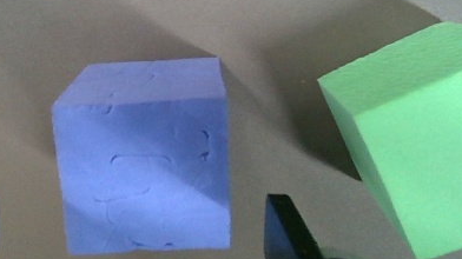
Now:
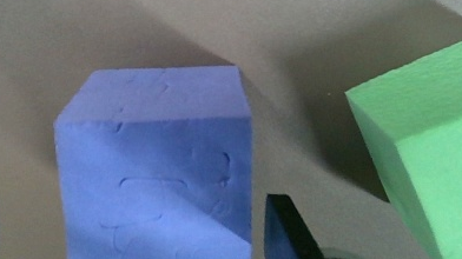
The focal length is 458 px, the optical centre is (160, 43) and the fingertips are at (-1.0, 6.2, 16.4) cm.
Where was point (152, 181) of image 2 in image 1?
[140, 158]
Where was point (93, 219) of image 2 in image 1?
[87, 194]
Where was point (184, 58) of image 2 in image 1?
[169, 51]
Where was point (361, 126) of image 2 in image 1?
[332, 109]
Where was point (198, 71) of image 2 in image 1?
[182, 62]
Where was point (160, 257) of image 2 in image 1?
[149, 227]
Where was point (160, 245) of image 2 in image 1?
[149, 216]
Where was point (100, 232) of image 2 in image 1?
[94, 206]
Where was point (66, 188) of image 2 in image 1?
[62, 166]
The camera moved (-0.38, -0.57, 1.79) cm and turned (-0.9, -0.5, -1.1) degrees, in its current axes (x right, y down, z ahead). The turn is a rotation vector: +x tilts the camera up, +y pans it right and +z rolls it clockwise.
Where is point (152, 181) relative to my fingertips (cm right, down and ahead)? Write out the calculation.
Same point in image 1: (140, 158)
Lens distortion: small
With the camera's turn undone = (140, 158) rotated by (0.9, 0.5, 1.1) degrees = (142, 150)
Parallax in y = 150 − 181 = -31 px
Pixels from centre = 150 − 43 = 107 px
Depth = (focal length × move down − pixels from centre × move ahead) / parallax = (458 × (-0.57) − 107 × 1.79) / (-31) = (-261.06 − 191.53) / (-31) = -452.59 / (-31) = 14.6 cm
Right of the camera = (x − centre x) × depth / focal length = (152 − 160) × 14.6 / 458 = -0.3 cm
Down from the camera = (y − centre y) × depth / focal length = (181 − 43) × 14.6 / 458 = 4.4 cm
From the fingertips = (right, down, depth) − fingertips = (-0.3, 4.4, 14.6) − (-1.0, 6.2, 16.4) = (0.7, -1.8, -1.8) cm
If I closed now, would that point be between the fingertips? no
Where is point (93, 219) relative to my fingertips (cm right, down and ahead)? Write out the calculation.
Same point in image 1: (87, 194)
Lens distortion: small
With the camera's turn undone = (87, 194) rotated by (0.9, 0.5, 1.1) degrees = (89, 184)
Parallax in y = 184 − 219 = -35 px
Pixels from centre = 184 − 43 = 141 px
Depth = (focal length × move down − pixels from centre × move ahead) / parallax = (458 × (-0.57) − 141 × 1.79) / (-35) = (-261.06 − 252.39) / (-35) = -513.45 / (-35) = 14.7 cm
Right of the camera = (x − centre x) × depth / focal length = (93 − 160) × 14.7 / 458 = -2.2 cm
Down from the camera = (y − centre y) × depth / focal length = (219 − 43) × 14.7 / 458 = 5.6 cm
From the fingertips = (right, down, depth) − fingertips = (-2.2, 5.6, 14.7) − (-1.0, 6.2, 16.4) = (-1.2, -0.6, -1.7) cm
If I closed now, would that point be between the fingertips? yes
